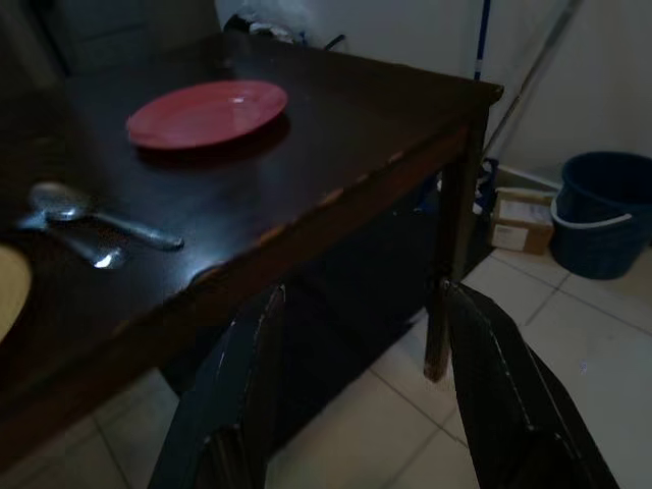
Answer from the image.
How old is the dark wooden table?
The photo can't show the table's age, so I can't tell.

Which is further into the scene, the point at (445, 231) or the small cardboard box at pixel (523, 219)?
the small cardboard box at pixel (523, 219)

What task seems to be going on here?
The gripper may be about to set or clear the table, though it isn't holding anything yet.

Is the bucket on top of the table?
No, it's on the floor.

